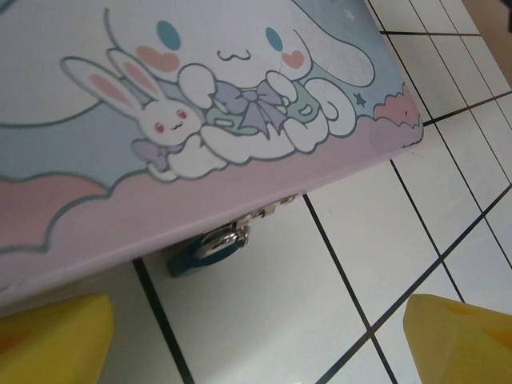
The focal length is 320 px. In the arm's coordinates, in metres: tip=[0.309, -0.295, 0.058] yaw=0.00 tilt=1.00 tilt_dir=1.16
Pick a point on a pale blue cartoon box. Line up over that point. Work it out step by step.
Pale blue cartoon box: pixel (200, 97)
Spot straight below the gripper: (196, 316)
Offset right in the picture ≈ -0.033 m
Offset up in the picture ≈ 0.044 m
Picture right, in the arm's axes = (cos(yaw), sin(yaw)) = (cos(0.00), sin(0.00)) = (1.000, 0.000)
Picture up, in the arm's axes = (-sin(yaw), cos(yaw)) = (0.000, 1.000)
Move = offset right * picture right + offset up * picture up = -0.033 * (1.000, 0.000) + 0.044 * (0.000, 1.000) = (-0.033, 0.044) m
Goal = tip + move = (0.309, -0.295) + (-0.033, 0.044) = (0.276, -0.251) m
Length of the move = sqrt((-0.033)^2 + 0.044^2) = 0.055 m
Lined up before moving (within 0.02 m)? 0.055 >= 0.02, so no
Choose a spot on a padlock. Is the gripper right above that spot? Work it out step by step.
Padlock: pixel (204, 252)
Spot straight below the gripper: (196, 316)
Offset right in the picture ≈ -0.013 m (measured parallel to the ground, though from here the point appears right of the landing spot)
Offset up in the picture ≈ 0.018 m
Picture right, in the arm's axes = (cos(yaw), sin(yaw)) = (cos(0.00), sin(0.00)) = (1.000, 0.000)
Picture up, in the arm's axes = (-sin(yaw), cos(yaw)) = (0.000, 1.000)
Move = offset right * picture right + offset up * picture up = -0.013 * (1.000, 0.000) + 0.018 * (0.000, 1.000) = (-0.013, 0.018) m
Goal = tip + move = (0.309, -0.295) + (-0.013, 0.018) = (0.296, -0.277) m
Length of the move = sqrt((-0.013)^2 + 0.018^2) = 0.022 m
Lined up (within 0.02 m)? 0.022 >= 0.02, so no
